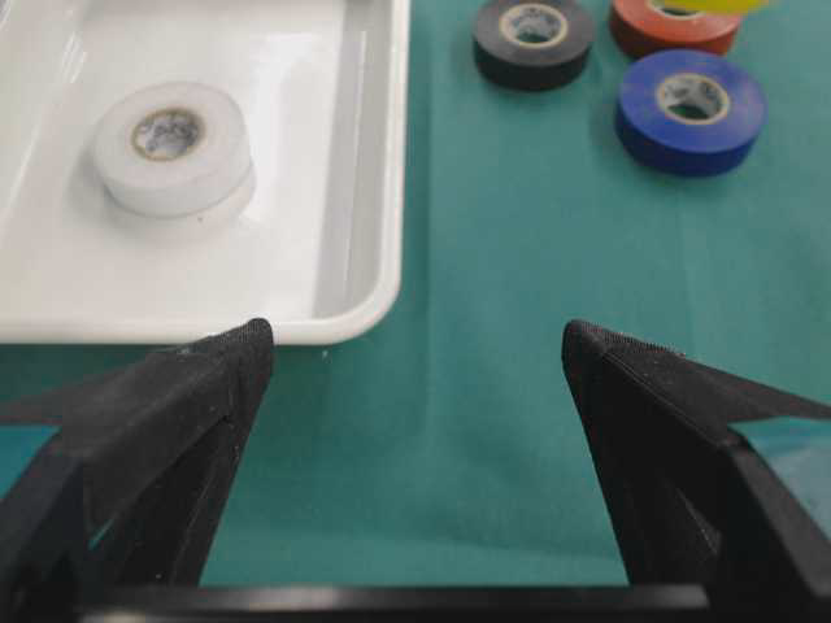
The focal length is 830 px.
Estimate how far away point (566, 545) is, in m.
0.319
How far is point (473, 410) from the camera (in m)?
0.351
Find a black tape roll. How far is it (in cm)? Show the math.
Position in the image: (533, 46)
Edges: (474, 45), (591, 45)
Span in pixels = 591 - 474 = 117 px
Physical span ≈ 6.3 cm
Distance from the camera = focal length * physical span / span in pixels = 830 * 6.3 / 117 = 44.7 cm
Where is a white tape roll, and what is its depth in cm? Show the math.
Position in the image: (172, 152)
Edges: (97, 169), (246, 132)
Span in pixels = sqrt((246 - 97)^2 + (169 - 132)^2) = 154 px
Physical span ≈ 7.4 cm
Distance from the camera = focal length * physical span / span in pixels = 830 * 7.4 / 154 = 39.9 cm
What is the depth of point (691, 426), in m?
0.106
